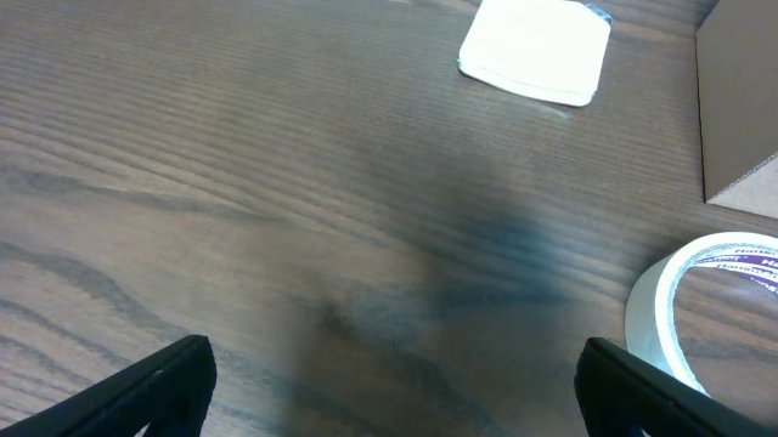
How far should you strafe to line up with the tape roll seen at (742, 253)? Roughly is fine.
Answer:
Right 15 cm.
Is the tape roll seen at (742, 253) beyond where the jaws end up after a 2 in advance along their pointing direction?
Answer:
Yep.
